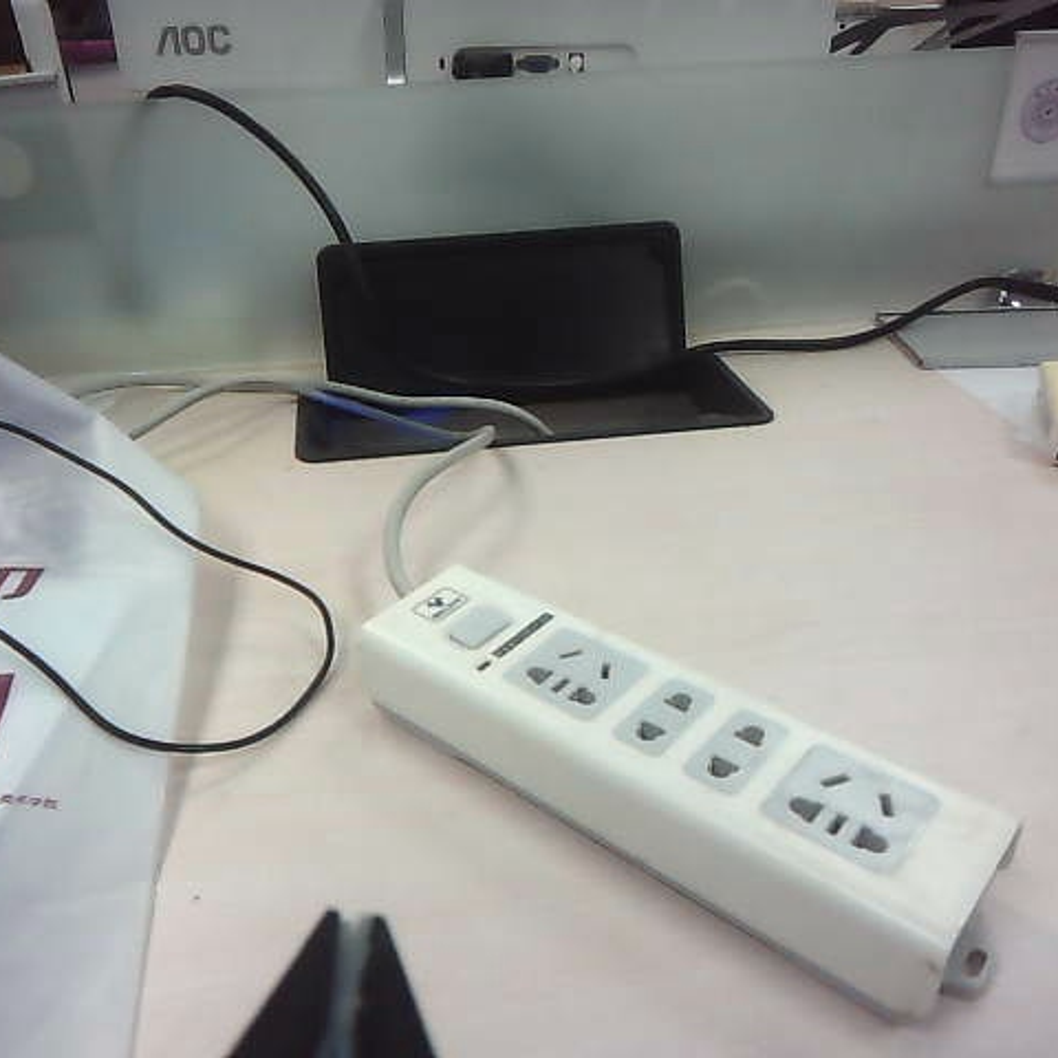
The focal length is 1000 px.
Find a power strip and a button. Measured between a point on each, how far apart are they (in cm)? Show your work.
Power strip: at (836, 854), depth ≈ 24.6 cm
Button: at (483, 622), depth ≈ 33.7 cm
Difference across the image ≈ 9.6 cm
Depth difference = 33.7 − 24.6 = 9.1 cm
Straight-line distance = √(difference across the image² + depth difference²) = √(9.6² + 9.1²) = 13.2 cm
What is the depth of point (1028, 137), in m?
0.63
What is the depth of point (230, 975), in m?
0.26
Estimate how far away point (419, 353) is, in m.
0.61
